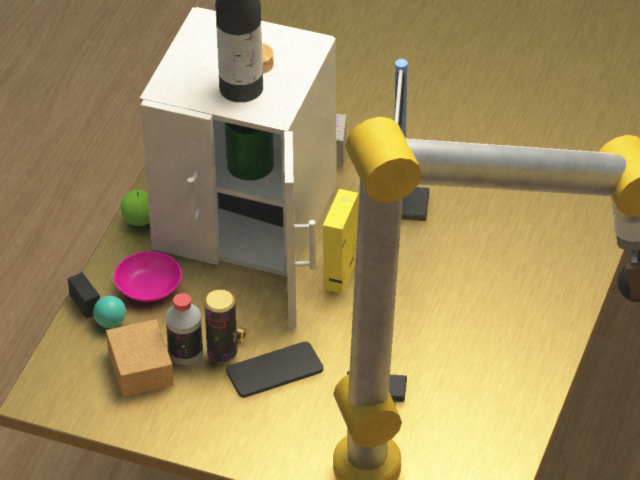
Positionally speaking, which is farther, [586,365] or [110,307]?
[586,365]

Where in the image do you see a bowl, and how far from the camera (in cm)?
(147, 275), 453.0 cm

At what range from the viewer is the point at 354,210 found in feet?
14.597

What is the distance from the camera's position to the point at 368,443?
409.2 centimetres

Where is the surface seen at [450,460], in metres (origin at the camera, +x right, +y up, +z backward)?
(0.217, -0.367, -4.223)

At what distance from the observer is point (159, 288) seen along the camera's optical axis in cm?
450.6

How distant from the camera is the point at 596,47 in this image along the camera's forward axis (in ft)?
16.295

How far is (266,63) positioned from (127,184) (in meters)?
1.684

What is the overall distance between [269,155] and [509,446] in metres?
0.663

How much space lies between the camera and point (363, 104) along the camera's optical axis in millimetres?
4854

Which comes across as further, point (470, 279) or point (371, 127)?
point (470, 279)

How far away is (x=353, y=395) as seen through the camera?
13.295 ft

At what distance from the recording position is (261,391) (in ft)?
14.208

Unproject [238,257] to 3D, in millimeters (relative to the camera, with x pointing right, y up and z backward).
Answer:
(-146, -31, -4549)

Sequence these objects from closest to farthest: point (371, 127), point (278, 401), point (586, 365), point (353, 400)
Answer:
1. point (371, 127)
2. point (353, 400)
3. point (278, 401)
4. point (586, 365)

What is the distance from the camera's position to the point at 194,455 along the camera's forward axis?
4.236 meters

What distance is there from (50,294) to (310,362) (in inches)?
59.26

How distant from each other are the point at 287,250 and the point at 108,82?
205.8 centimetres
